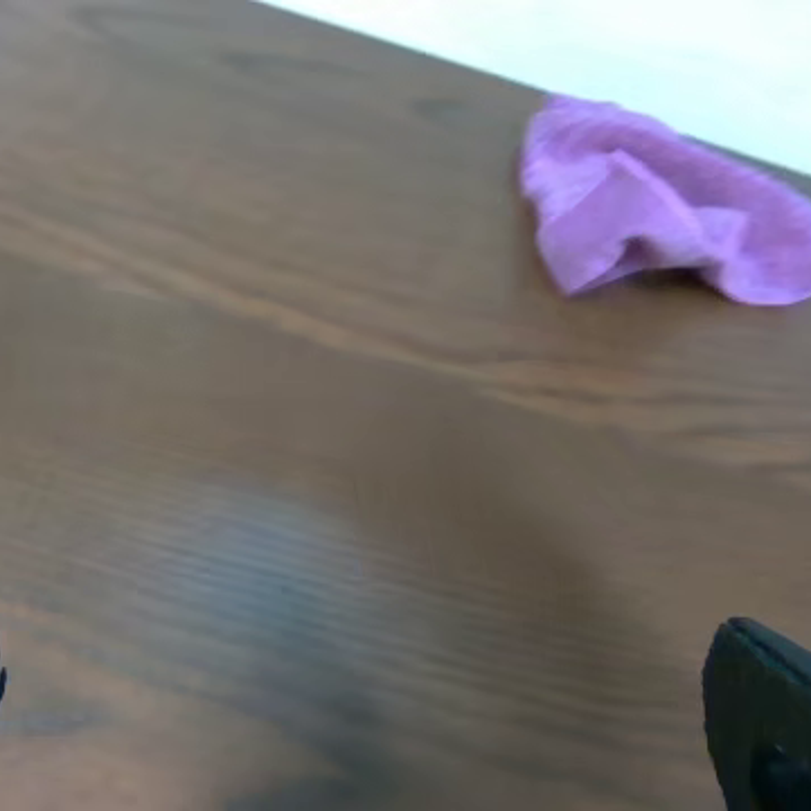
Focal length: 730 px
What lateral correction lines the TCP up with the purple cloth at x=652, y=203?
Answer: That's 0.15 metres right.
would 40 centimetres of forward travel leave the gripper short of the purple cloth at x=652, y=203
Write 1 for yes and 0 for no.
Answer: 0
